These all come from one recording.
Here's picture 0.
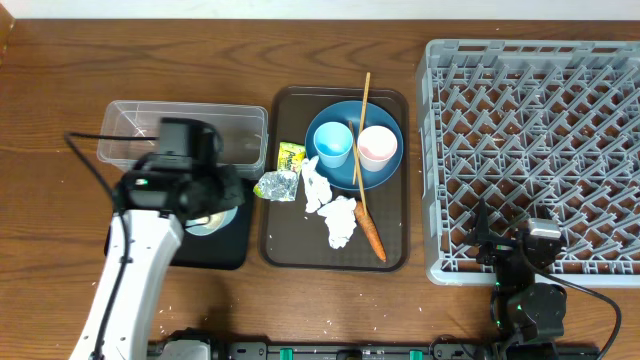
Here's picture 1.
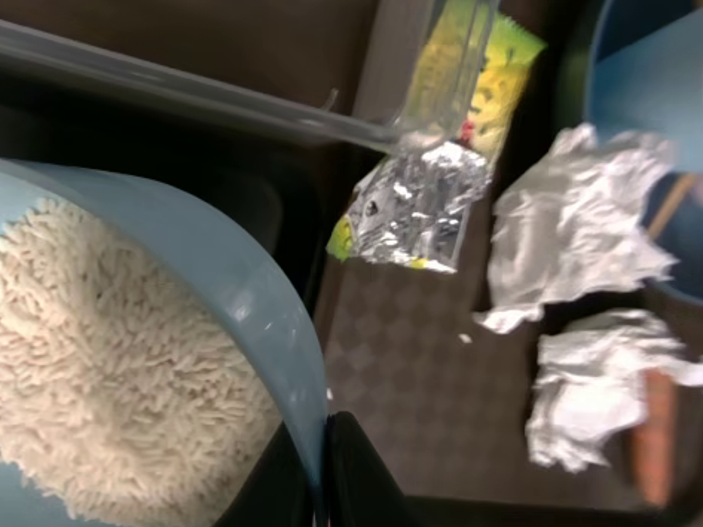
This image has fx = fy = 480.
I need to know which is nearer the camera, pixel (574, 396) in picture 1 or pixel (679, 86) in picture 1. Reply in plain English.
I'd say pixel (679, 86) in picture 1.
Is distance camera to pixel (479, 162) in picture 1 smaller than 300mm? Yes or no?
Yes
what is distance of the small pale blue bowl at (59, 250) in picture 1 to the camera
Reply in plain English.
Roughly 106mm from the viewpoint.
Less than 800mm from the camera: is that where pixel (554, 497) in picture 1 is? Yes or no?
Yes
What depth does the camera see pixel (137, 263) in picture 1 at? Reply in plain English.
Somewhere near 105mm.
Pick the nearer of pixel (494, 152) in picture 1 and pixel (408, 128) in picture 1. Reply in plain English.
It looks like pixel (408, 128) in picture 1 is nearer.
